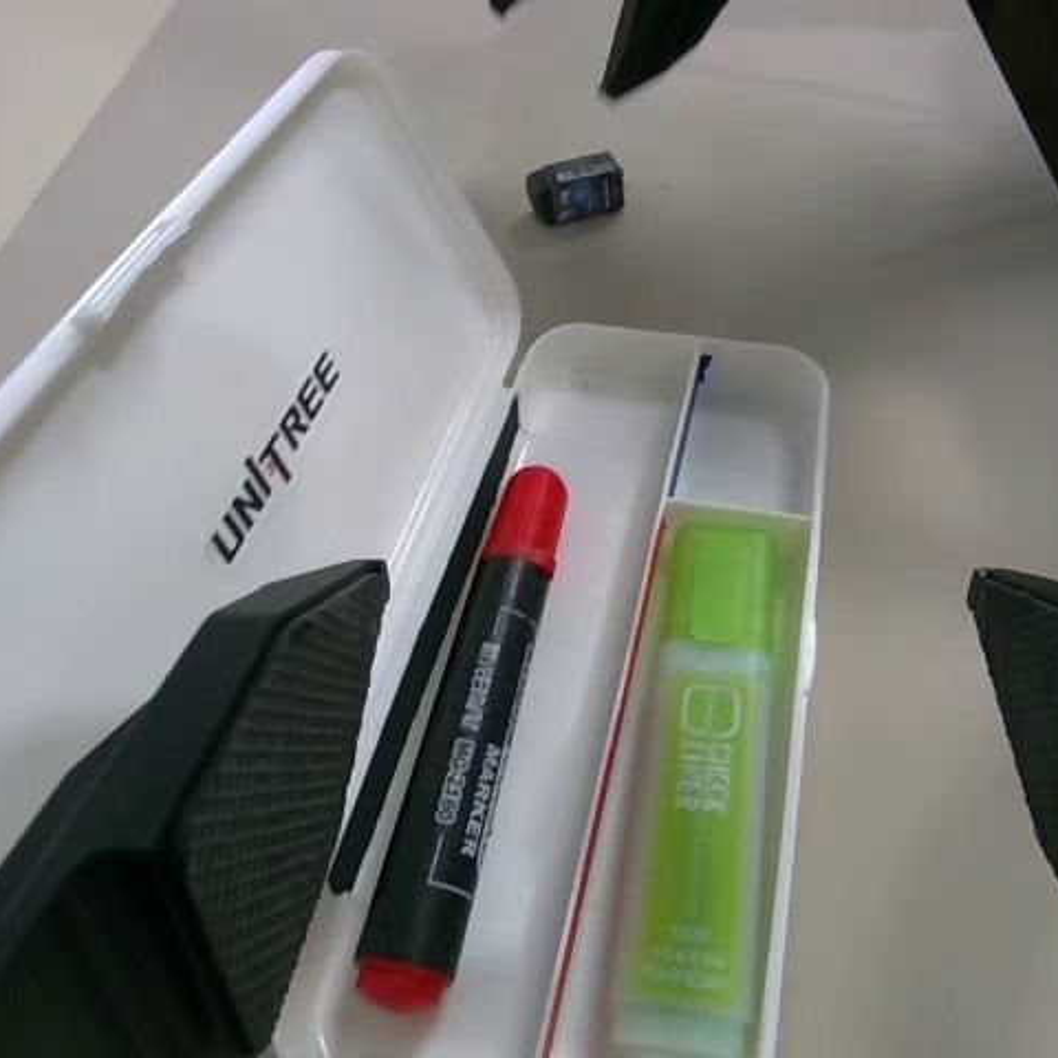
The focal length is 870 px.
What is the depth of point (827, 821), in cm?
17.5
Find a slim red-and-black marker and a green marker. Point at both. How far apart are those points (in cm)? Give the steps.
Slim red-and-black marker: pixel (415, 926), depth ≈ 15.0 cm
Green marker: pixel (684, 979), depth ≈ 14.6 cm
Difference across the image ≈ 4.7 cm
Depth difference = 15.0 - 14.6 = 0.4 cm
Total distance = √(difference across the image² + depth difference²) = √(4.7² + 0.4²) = 4.7 cm
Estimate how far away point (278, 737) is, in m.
0.071
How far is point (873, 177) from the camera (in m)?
0.304
